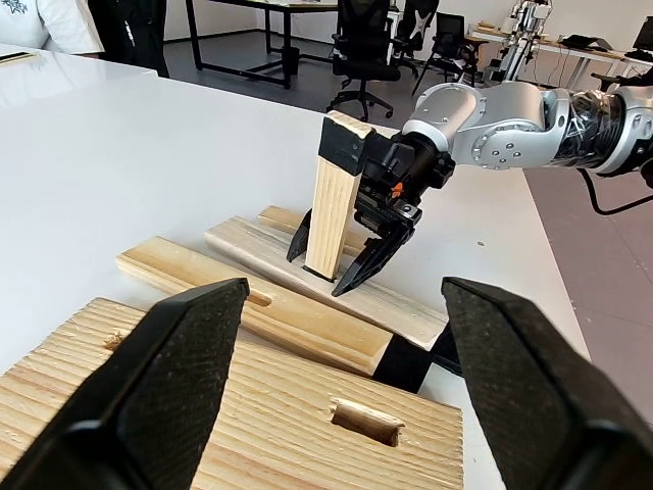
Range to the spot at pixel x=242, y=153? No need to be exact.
Roughly 42 cm.
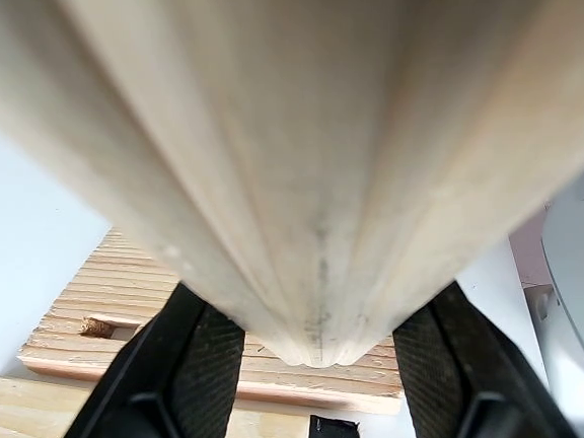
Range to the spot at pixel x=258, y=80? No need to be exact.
Roughly 3 cm.
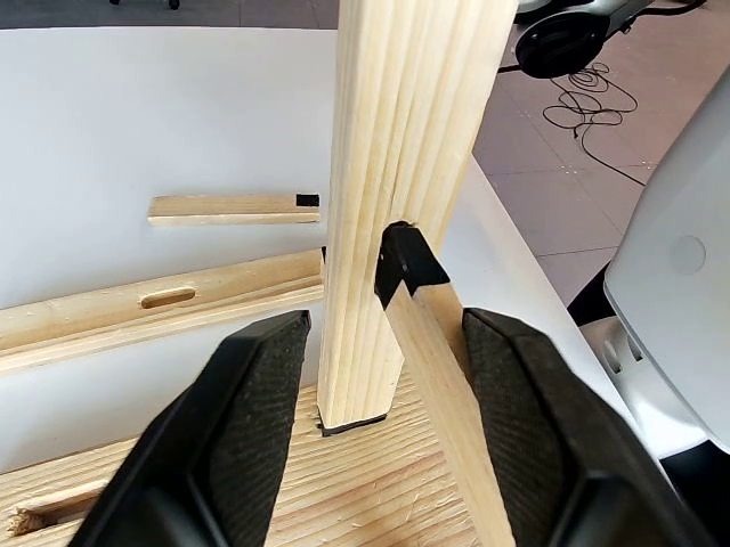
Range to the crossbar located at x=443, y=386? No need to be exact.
Roughly 10 cm.
